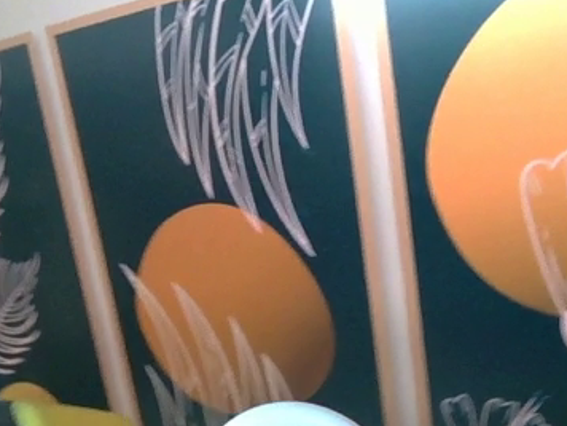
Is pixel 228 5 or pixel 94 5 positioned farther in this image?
pixel 94 5

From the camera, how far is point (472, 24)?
46.8cm

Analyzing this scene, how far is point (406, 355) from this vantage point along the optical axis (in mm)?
550

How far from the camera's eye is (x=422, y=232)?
520 mm

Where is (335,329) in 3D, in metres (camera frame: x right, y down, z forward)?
(0.048, 0.108, 0.578)

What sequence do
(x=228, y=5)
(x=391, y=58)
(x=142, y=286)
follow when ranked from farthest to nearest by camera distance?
(x=142, y=286) > (x=228, y=5) > (x=391, y=58)

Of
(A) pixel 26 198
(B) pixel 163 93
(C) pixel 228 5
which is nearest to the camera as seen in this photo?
(C) pixel 228 5

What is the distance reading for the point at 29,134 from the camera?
2.296 ft

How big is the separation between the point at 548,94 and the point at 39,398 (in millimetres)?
698

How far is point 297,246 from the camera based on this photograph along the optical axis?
57.7 cm

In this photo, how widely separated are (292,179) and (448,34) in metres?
0.177

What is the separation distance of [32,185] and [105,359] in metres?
0.217

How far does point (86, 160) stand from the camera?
2.199 feet

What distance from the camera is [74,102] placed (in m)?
0.660

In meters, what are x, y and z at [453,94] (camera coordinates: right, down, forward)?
(0.129, -0.089, 0.485)

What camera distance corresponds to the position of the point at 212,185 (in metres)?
0.604

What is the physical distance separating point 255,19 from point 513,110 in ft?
0.742

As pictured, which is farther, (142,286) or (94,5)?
(142,286)

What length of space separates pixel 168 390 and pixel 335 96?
378 millimetres

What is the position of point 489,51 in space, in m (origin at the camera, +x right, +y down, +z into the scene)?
(0.150, -0.117, 0.467)

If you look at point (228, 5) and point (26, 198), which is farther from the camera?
point (26, 198)

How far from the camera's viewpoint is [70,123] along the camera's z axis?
0.669 meters

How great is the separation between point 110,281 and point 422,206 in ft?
1.194
